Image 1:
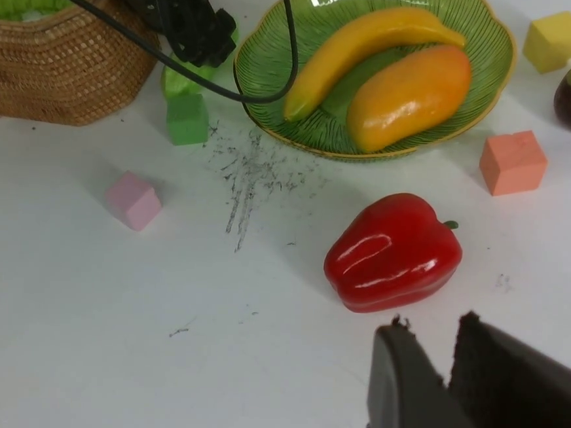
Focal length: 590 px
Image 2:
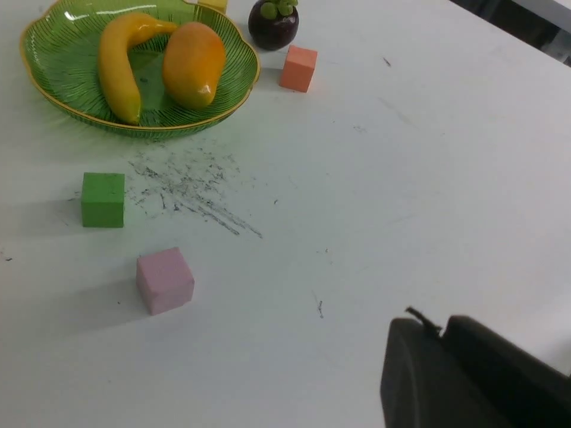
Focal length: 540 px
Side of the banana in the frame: left.
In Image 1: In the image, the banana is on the right.
